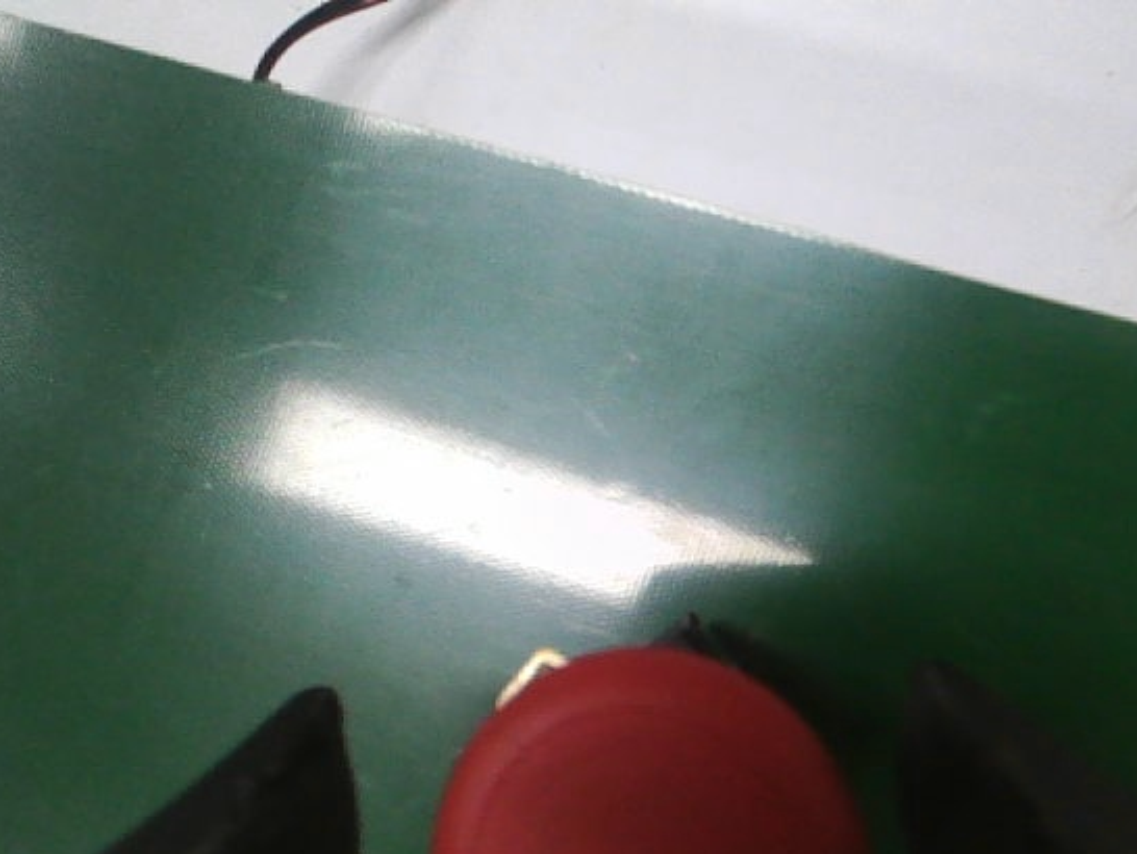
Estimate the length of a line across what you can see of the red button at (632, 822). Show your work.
True size ~ 3.9 cm
Opposite edges: (436, 822), (861, 822)
Size in pixels = 861 - 436 = 425 px
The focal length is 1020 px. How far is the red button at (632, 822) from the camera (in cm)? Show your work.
Depth = focal length * true size / size in pixels = 1020 * 3.9 / 425 = 9.4 cm
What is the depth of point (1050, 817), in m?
0.088
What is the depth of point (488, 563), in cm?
16.7
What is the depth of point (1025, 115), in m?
0.240
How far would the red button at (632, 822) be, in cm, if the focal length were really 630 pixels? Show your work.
Depth = focal length * true size / size in pixels = 630 * 3.9 / 425 = 5.8 cm
